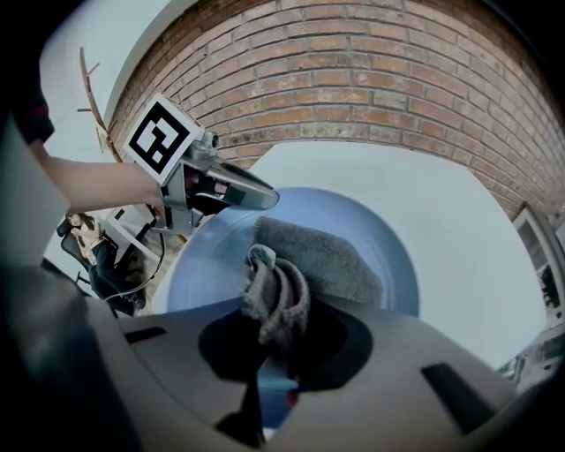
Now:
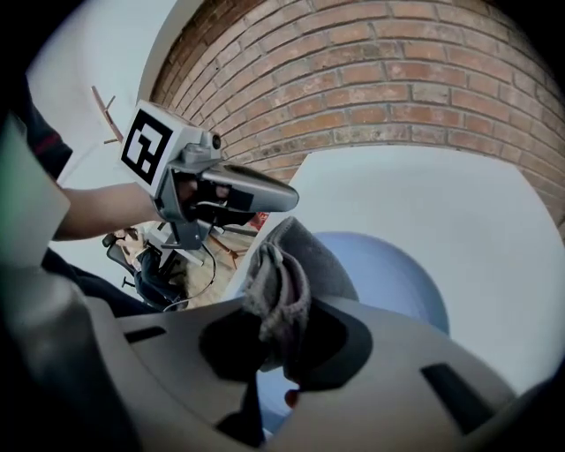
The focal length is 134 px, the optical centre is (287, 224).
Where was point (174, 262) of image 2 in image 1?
[131, 258]
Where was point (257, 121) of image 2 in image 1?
[231, 109]
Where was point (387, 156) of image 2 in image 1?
[345, 149]
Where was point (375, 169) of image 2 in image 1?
[332, 157]
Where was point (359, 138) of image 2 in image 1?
[323, 133]
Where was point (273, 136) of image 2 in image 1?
[244, 125]
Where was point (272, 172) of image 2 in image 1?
[239, 161]
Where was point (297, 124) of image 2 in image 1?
[268, 116]
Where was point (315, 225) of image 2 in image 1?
hidden
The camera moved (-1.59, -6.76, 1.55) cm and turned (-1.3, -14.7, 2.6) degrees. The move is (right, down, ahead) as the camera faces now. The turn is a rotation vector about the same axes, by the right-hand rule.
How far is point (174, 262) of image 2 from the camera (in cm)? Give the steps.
In image 1: (131, 258)
Lens distortion: too large to triangulate
Depth by eye ≈ 193.7 cm
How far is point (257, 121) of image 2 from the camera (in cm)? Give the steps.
In image 1: (231, 109)
Lens distortion: too large to triangulate
Depth by eye ≈ 43.6 cm
